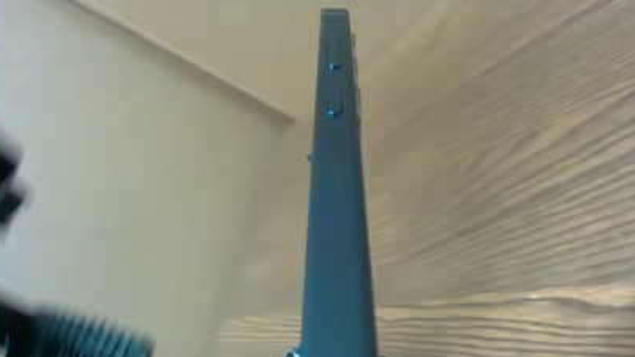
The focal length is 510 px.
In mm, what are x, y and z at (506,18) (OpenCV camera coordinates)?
(168, -142, 447)

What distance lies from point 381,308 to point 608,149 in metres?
0.231

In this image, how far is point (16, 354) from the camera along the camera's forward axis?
22.3 centimetres

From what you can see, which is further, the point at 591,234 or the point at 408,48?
the point at 408,48

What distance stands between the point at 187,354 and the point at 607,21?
76.2 centimetres

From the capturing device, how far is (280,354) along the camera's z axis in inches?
23.25

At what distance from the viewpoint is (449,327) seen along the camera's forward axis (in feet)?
1.152

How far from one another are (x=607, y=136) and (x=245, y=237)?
723mm

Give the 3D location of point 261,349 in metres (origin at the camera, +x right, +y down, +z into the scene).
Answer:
(-0.070, 0.217, 0.649)

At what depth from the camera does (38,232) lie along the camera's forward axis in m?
0.825

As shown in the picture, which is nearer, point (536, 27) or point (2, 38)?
point (536, 27)

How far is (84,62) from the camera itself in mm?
935

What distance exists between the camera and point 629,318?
0.236 metres

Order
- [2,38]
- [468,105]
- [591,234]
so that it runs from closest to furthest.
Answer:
1. [591,234]
2. [468,105]
3. [2,38]

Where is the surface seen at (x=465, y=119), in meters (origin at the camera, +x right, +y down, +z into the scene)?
(0.130, -0.052, 0.442)

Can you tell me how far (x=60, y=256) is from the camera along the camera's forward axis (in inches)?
32.52

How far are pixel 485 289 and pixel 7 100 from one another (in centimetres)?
83.7

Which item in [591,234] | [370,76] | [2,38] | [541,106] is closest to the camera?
[591,234]

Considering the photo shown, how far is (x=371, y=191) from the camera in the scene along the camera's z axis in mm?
549

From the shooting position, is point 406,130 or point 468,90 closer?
point 468,90

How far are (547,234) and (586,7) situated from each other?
17.5cm

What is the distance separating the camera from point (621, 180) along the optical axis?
272 mm

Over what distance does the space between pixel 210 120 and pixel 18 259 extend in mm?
391
